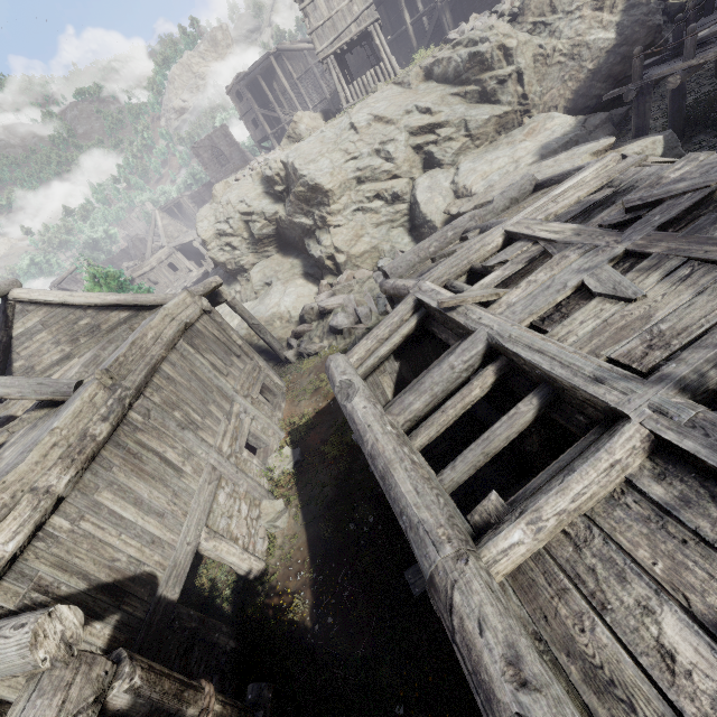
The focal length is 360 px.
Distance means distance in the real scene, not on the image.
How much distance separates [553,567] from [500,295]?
3765 mm

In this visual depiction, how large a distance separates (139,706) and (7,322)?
12568 millimetres

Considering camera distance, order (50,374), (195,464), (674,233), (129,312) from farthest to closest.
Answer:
1. (50,374)
2. (129,312)
3. (195,464)
4. (674,233)

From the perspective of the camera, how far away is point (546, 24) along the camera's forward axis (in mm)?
15375

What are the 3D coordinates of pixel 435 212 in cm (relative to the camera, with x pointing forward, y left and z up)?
(1456, -312, 594)

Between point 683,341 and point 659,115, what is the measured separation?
52.0 ft

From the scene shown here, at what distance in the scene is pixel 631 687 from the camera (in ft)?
7.03

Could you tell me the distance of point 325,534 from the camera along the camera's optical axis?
25.7 ft

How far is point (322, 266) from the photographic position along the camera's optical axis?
56.7 ft

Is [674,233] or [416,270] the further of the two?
[416,270]

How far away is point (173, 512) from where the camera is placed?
6910 millimetres

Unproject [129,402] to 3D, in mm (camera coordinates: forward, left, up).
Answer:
(7191, 4596, -888)

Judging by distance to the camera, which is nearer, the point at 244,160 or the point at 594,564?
the point at 594,564

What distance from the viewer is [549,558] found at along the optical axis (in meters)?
2.87

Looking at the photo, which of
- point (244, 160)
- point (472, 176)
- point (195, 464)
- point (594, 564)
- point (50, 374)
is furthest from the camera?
point (244, 160)

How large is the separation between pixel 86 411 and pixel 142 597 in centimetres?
326

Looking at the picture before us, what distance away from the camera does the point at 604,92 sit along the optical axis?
1557 cm

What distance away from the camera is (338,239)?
15.8 m

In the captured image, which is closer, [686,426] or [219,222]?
[686,426]

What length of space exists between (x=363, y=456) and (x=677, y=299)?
6.96 meters

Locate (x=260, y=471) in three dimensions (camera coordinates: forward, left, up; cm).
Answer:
(981, 268, -308)

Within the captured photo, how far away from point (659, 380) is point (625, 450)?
732 millimetres

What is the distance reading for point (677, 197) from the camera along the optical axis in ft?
16.3
